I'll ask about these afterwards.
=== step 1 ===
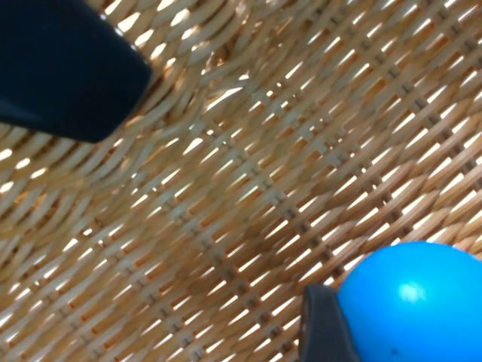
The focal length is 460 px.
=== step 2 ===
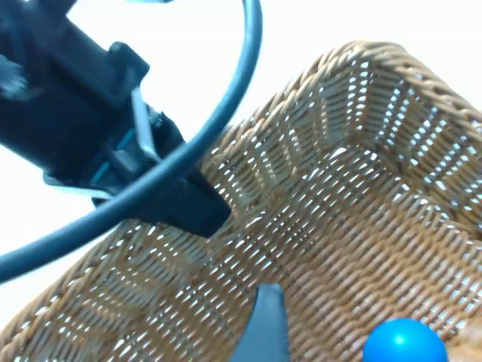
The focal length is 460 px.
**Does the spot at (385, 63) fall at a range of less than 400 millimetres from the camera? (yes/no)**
Yes.

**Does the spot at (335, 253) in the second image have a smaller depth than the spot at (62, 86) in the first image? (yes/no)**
No.

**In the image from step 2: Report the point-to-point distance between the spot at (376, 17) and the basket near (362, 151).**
Approximately 223 millimetres.

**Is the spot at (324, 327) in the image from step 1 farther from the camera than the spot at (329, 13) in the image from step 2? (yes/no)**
No.

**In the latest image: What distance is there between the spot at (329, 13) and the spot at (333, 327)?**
Approximately 353 millimetres.

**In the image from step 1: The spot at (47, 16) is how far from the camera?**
Approximately 78 millimetres.

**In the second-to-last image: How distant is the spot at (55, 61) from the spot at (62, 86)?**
Approximately 5 millimetres.

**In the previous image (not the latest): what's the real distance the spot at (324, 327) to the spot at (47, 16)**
Approximately 77 millimetres.

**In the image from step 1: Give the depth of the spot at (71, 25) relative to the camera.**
Approximately 80 millimetres.

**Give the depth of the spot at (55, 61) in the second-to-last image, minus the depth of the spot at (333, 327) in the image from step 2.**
-226 millimetres.

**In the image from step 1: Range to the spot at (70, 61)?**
Approximately 84 millimetres.

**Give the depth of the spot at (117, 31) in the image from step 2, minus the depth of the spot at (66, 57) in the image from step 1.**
440 millimetres.

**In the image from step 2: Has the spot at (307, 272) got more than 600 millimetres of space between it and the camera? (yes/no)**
No.

